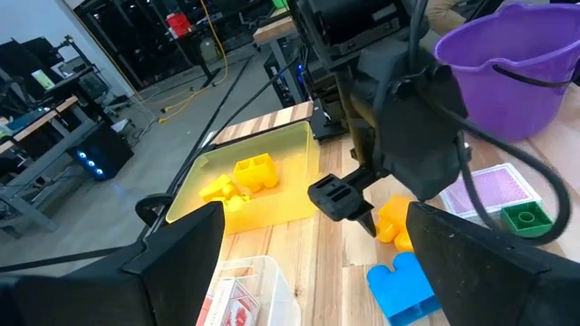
Prompt: How big is the gap between the gripper tips and the yellow bin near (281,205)? A rough figure will do. Don't use digits.
Response: Thirteen inches

Prompt: gap between jaw tips and the yellow plastic building brick near (255,170)? A rough figure will do. Don't use digits.
Response: Sixteen inches

